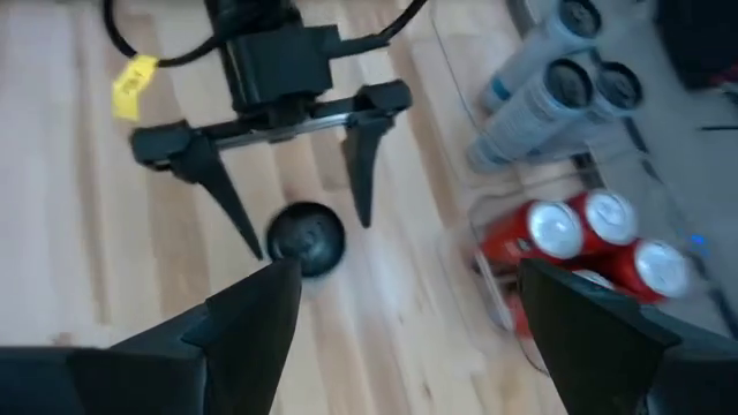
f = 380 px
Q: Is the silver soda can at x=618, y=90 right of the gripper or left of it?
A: right
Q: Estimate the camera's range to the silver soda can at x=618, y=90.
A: approximately 36.0 cm
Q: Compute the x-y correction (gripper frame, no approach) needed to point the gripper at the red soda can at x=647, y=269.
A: 24.1 cm to the right and 11.7 cm down
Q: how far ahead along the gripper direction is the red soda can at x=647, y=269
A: approximately 20.8 cm
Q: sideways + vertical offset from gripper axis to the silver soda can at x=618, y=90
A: 22.4 cm to the right and 3.8 cm up
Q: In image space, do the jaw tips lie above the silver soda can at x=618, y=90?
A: no
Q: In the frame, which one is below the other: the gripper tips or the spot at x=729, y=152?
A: the gripper tips
